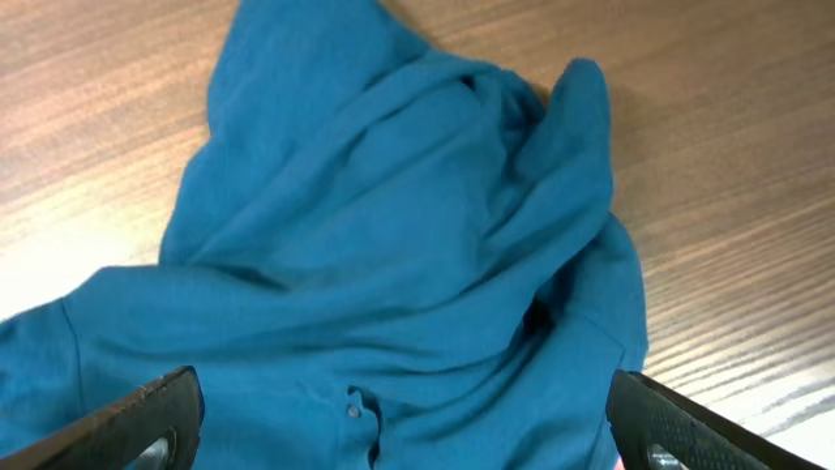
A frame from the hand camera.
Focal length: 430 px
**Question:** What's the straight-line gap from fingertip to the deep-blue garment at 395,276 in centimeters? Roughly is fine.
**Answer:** roughly 22 cm

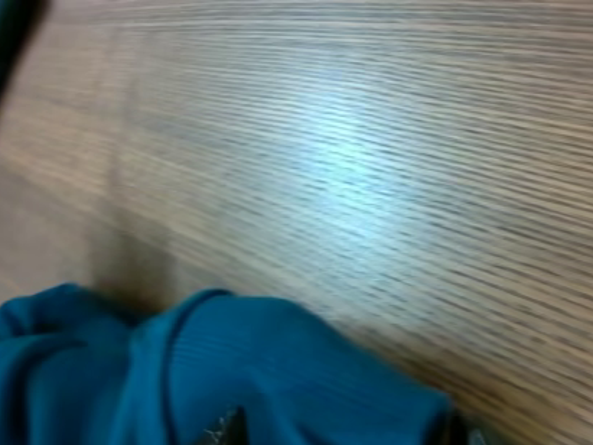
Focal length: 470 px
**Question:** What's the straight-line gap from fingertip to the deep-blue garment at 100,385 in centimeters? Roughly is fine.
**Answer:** roughly 13 cm

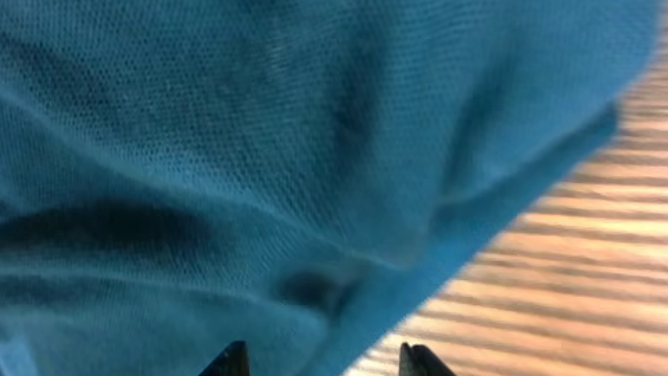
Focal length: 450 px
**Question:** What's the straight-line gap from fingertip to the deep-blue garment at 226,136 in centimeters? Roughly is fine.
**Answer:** roughly 6 cm

